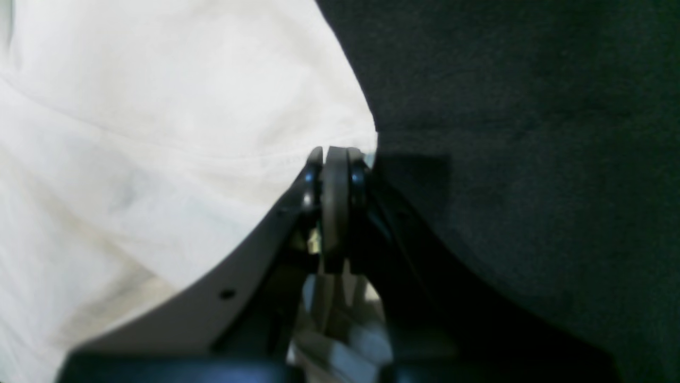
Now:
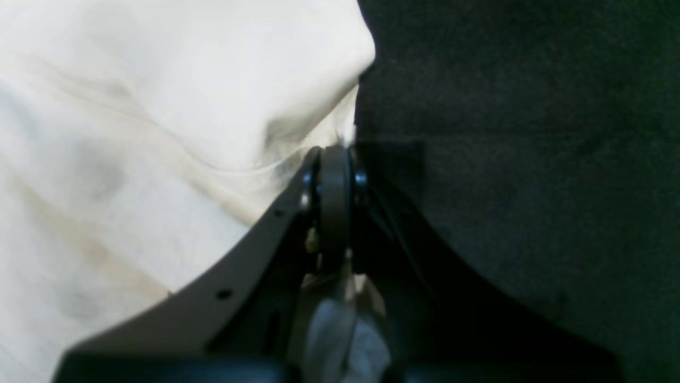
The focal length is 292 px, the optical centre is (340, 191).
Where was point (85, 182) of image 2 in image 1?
[103, 192]
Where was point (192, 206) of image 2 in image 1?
[190, 207]
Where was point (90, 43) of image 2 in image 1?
[102, 78]
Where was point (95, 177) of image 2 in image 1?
[111, 187]
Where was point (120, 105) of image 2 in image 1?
[128, 126]
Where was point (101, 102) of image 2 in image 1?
[113, 125]
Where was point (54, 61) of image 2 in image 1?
[76, 95]
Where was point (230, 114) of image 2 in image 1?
[216, 126]
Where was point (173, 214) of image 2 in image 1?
[175, 215]
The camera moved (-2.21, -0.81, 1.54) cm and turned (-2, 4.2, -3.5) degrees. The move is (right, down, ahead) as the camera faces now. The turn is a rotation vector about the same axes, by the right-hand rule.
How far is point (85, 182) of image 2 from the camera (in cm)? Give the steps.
In image 1: (103, 192)
Lens distortion: small
With the camera's turn undone = (103, 192) rotated by (2, -4.2, 3.5) degrees = (66, 165)
Shift in x = 66 − 85 = -19 px
Pixels from centre = 66 − 340 = -274 px
Depth = (focal length × move right − pixels from centre × move ahead) / shift = (292 × (-2.21) − (-274) × 1.54) / (-19) = (-645.32 − (-421.96)) / (-19) = -223.36 / (-19) = 11.8 cm
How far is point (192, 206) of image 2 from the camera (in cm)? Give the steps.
In image 1: (190, 207)
Lens distortion: small
With the camera's turn undone = (190, 207) rotated by (2, -4.2, 3.5) degrees = (162, 187)
Shift in x = 162 − 192 = -30 px
Pixels from centre = 162 − 340 = -178 px
Depth = (focal length × move right − pixels from centre × move ahead) / shift = (292 × (-2.21) − (-178) × 1.54) / (-30) = (-645.32 − (-274.12)) / (-30) = -371.2 / (-30) = 12.4 cm
